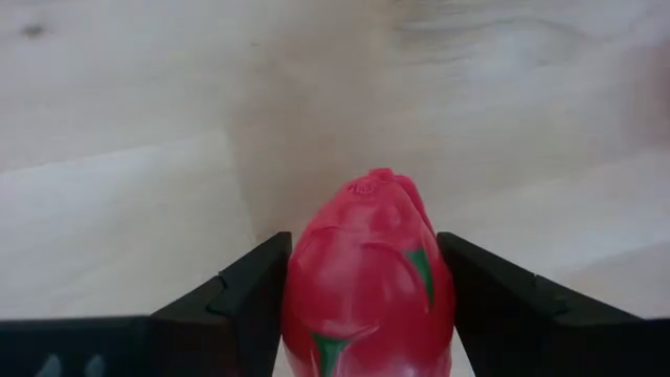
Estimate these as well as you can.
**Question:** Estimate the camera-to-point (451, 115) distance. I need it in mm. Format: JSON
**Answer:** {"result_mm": 131}

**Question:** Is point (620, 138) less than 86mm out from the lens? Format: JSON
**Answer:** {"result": false}

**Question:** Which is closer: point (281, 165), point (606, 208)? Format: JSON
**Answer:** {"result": "point (281, 165)"}

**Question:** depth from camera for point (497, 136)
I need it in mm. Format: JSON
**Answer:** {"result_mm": 137}

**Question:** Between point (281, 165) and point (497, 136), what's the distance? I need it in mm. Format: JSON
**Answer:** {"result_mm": 87}

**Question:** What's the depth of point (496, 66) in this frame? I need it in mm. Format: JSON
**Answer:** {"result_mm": 131}

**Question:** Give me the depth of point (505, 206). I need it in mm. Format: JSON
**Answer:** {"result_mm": 143}

